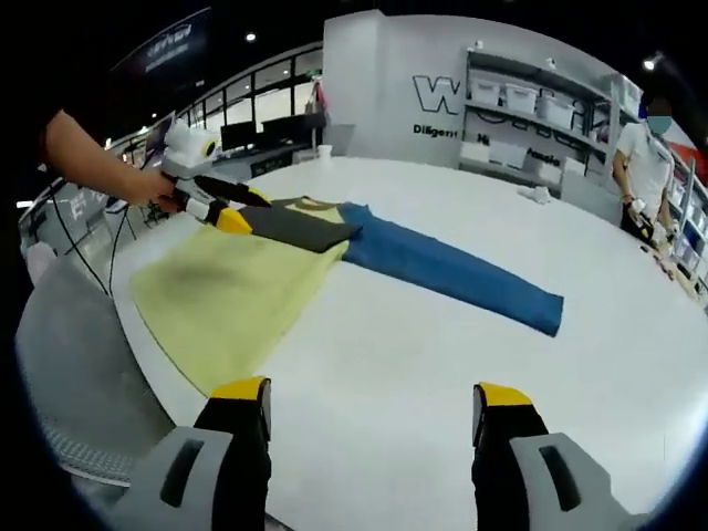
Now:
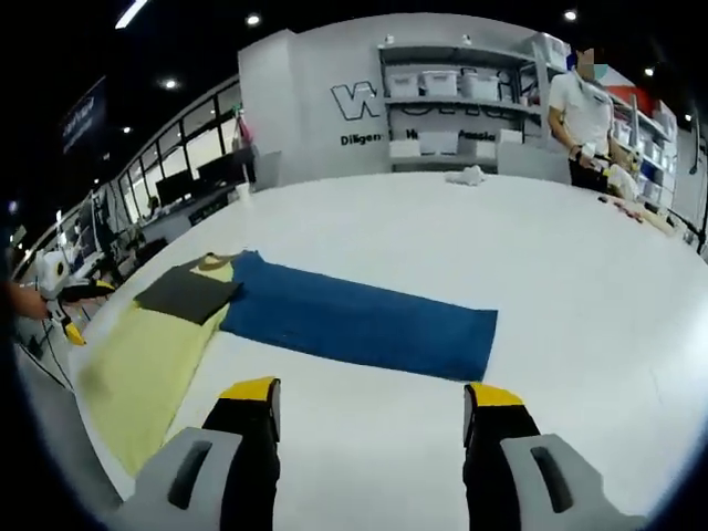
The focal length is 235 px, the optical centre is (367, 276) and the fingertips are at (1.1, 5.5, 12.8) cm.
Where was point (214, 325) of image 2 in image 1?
[336, 255]
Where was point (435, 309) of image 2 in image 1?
[519, 283]
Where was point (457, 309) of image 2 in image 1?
[534, 288]
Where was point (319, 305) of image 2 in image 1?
[437, 259]
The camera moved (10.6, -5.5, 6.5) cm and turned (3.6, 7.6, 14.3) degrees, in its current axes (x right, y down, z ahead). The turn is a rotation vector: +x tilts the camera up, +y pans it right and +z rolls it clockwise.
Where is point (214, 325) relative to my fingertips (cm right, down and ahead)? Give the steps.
Match in image 1: (336, 255)
Lens distortion: too large to triangulate
Depth by eye ≈ 24.5 cm
Right of the camera ≈ -19.3 cm
Down from the camera ≈ 6.2 cm
From the fingertips = (right, down, depth) − fingertips = (-19.3, 6.2, 24.5) − (1.1, 5.5, 12.8) = (-20.4, 0.7, 11.7) cm
Would the fingertips close on that exact spot? no
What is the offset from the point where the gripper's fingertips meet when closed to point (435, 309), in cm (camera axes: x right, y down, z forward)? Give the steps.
Match in image 1: (519, 283)
Lens distortion: too large to triangulate
Depth by eye ≈ 24.1 cm
Right of the camera ≈ 7.2 cm
Down from the camera ≈ 3.5 cm
From the fingertips = (right, down, depth) − fingertips = (7.2, 3.5, 24.1) − (1.1, 5.5, 12.8) = (6.1, -2.0, 11.3) cm
Would the fingertips close on that exact spot? no
